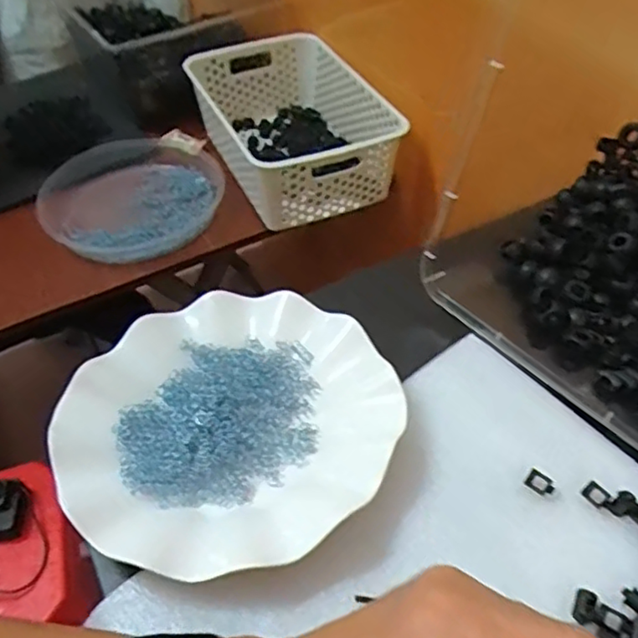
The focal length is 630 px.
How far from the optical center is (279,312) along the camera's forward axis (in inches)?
16.12

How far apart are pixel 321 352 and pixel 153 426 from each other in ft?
0.352

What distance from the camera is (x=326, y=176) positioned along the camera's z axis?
2.524 ft

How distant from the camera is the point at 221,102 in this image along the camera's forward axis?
939mm

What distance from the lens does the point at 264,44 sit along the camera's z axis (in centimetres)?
92.9

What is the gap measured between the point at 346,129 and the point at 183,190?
0.847 feet

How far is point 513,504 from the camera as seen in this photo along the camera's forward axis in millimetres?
321

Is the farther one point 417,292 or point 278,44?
point 278,44

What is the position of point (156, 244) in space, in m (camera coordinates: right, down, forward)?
(-0.201, -0.092, 0.779)

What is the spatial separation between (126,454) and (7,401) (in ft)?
3.346

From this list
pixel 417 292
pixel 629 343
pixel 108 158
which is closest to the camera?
pixel 629 343

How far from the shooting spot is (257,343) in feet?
1.288

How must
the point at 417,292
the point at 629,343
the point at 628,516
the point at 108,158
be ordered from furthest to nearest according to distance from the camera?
1. the point at 108,158
2. the point at 417,292
3. the point at 629,343
4. the point at 628,516

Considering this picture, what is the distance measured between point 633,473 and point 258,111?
803 mm

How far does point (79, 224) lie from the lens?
86.0 cm

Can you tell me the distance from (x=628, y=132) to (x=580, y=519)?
26.4cm

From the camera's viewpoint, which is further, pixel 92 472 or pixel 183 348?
pixel 183 348

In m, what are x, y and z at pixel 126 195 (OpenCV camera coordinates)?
(-0.272, -0.175, 0.891)

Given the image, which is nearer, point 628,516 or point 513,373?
point 628,516

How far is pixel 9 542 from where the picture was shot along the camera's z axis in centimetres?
81.5

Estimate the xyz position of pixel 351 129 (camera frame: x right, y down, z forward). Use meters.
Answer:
(0.047, -0.279, 0.925)

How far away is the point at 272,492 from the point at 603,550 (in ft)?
0.544

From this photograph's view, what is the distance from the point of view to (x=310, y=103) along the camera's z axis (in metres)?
0.990
